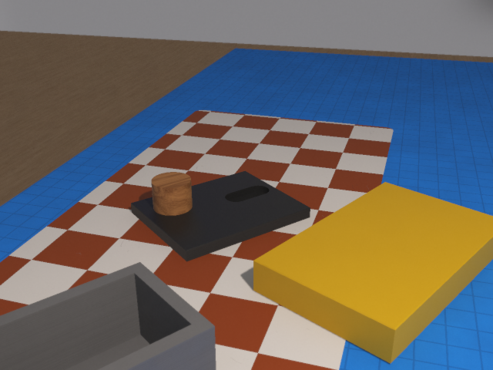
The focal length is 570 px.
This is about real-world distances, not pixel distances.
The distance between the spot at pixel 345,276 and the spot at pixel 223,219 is 147 mm.
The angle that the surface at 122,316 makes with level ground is 90°.
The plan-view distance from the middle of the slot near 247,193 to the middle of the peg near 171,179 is 75 mm.
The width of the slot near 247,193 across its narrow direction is 21 mm.
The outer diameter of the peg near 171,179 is 36 mm.
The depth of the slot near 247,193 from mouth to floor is 7 mm.
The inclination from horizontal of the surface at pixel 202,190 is 0°.
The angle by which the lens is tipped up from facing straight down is 65°.
